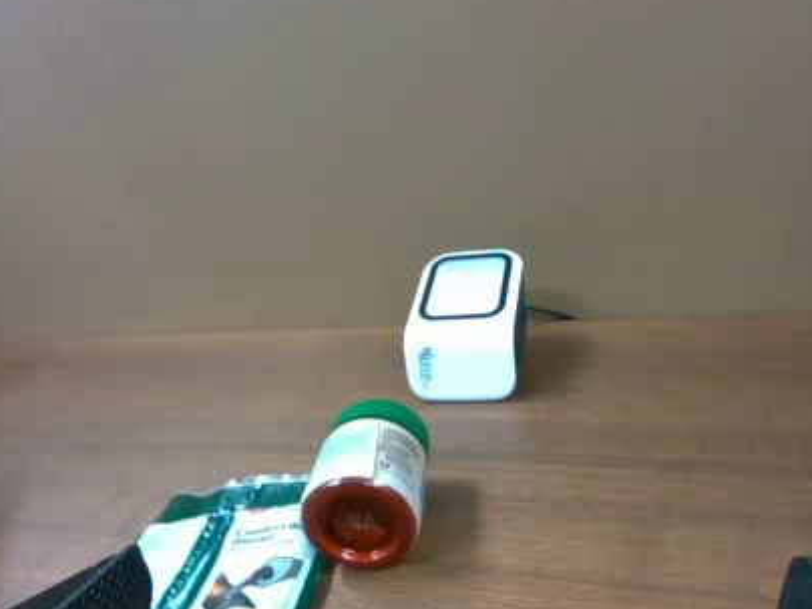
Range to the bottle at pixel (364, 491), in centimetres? About 33.6 centimetres
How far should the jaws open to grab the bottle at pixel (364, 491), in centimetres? About 6.0 centimetres
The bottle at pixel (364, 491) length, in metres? About 0.095 metres
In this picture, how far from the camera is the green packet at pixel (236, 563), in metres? About 0.360 metres
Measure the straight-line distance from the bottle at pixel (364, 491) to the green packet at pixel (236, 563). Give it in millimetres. About 91 millimetres
